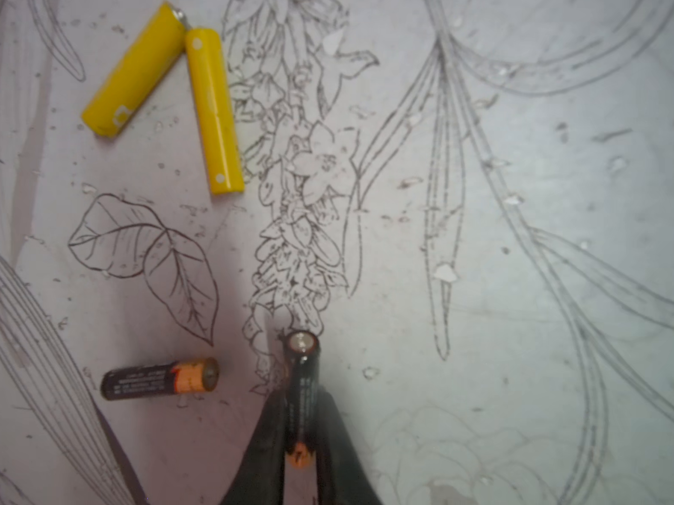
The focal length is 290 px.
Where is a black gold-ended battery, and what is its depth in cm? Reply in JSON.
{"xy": [195, 376], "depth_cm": 9.6}
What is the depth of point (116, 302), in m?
0.109
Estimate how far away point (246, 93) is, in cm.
8.9
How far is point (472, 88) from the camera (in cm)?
7.6
